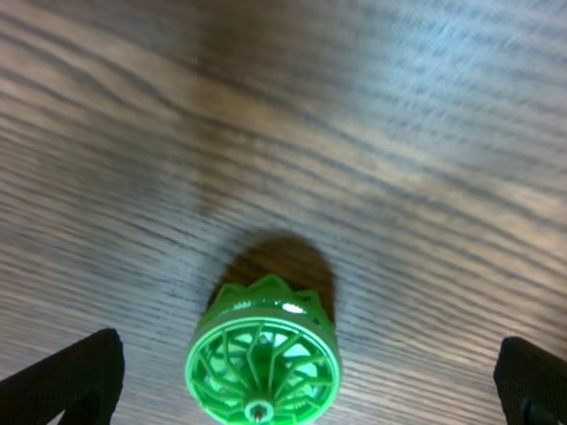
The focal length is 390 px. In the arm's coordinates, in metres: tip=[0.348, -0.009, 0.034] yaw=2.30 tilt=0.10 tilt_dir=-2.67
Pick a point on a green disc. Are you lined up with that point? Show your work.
Green disc: pixel (265, 365)
Spot straight below the gripper: (306, 267)
Gap right in the image ~ -0.013 m
Gap up in the image ~ -0.022 m
Image right, in the arm's axes = (cos(yaw), sin(yaw)) = (cos(2.30), sin(2.30)) = (-0.666, 0.746)
Image up, in the arm's axes = (-sin(yaw), cos(yaw)) = (-0.746, -0.666)
Move = gap right * image right + gap up * image up = -0.013 * (-0.666, 0.746) + (-0.022) * (-0.746, -0.666) = (0.025, 0.005) m
Goal = tip + move = (0.348, -0.009) + (0.025, 0.005) = (0.373, -0.004) m
Length of the move = sqrt(0.025**2 + 0.005**2) = 0.025 m
Lined up (within 0.02 m)? 0.025 >= 0.02, so no
